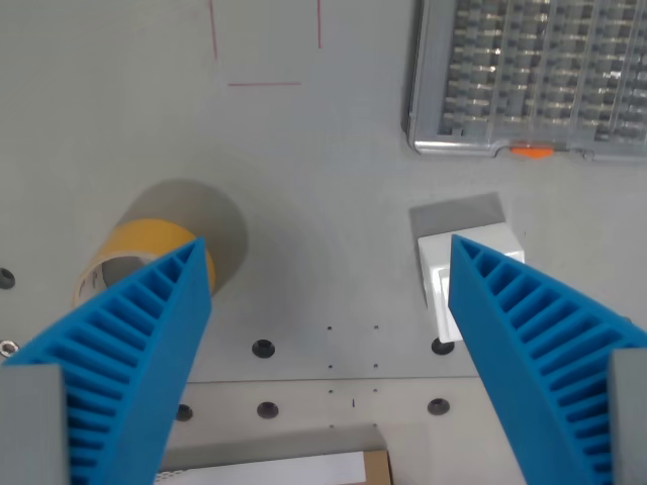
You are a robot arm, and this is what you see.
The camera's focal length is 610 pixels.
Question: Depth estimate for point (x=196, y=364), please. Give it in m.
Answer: Point (x=196, y=364) sits about 0.483 m away.

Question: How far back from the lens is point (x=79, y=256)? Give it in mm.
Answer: The depth is 441 mm.

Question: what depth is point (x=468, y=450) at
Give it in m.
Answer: Roughly 0.527 m.

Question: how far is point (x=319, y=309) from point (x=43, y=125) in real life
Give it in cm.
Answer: Somewhere around 22.7 cm.

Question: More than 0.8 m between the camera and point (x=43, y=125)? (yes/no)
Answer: No.

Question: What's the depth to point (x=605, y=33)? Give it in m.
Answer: Roughly 0.359 m from the viewpoint.

